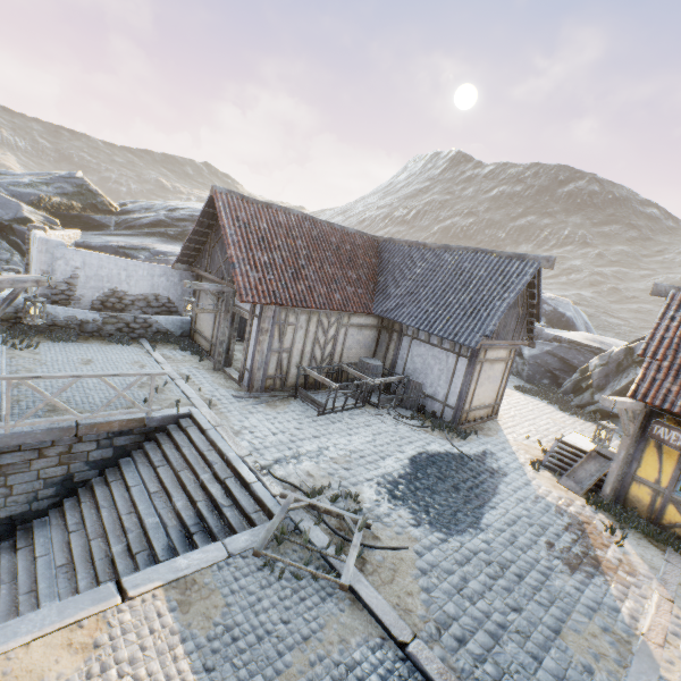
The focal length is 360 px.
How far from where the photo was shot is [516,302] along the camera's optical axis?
487 inches

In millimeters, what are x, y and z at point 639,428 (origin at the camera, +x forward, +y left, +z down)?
(8776, -7323, 2141)

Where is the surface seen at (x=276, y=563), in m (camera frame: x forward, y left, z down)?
(5.65, 0.97, 3.39)

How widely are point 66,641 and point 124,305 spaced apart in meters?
12.3

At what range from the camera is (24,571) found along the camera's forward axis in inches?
283

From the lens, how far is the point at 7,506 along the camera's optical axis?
7.73 m

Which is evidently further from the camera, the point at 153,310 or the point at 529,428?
the point at 153,310

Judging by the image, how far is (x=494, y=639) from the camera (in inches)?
201

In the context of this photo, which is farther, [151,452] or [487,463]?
[487,463]

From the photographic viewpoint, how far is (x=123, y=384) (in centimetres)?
1036

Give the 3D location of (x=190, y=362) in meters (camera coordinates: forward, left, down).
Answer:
(13.06, 5.33, 0.77)

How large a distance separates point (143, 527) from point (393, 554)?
4843 mm

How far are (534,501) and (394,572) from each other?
4.82 m

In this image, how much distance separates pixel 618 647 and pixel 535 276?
32.1 ft

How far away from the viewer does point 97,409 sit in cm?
823

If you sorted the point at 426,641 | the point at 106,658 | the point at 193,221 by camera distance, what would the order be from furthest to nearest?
the point at 193,221, the point at 426,641, the point at 106,658

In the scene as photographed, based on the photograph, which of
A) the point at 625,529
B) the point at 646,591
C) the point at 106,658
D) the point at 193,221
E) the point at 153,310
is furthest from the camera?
the point at 193,221

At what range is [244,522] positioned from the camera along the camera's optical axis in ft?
22.2

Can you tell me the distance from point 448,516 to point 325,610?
11.4ft

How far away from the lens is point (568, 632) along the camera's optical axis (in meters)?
5.45

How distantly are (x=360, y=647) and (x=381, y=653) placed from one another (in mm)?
278

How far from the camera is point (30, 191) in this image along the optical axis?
886 inches

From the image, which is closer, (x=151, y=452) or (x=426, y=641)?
(x=426, y=641)
